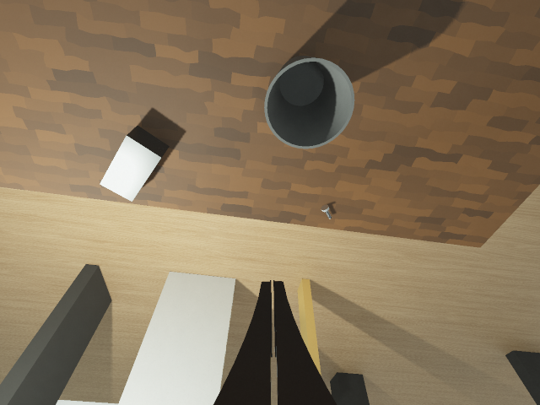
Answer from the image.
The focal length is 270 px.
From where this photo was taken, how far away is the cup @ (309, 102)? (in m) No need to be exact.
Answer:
0.36m.
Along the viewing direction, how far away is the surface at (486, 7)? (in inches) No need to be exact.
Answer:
12in.
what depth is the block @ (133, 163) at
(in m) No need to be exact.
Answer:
0.39m.
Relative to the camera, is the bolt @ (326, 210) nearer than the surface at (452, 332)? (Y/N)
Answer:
Y.
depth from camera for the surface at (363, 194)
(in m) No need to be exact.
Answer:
0.46m.
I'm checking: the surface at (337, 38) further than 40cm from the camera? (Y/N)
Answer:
N.
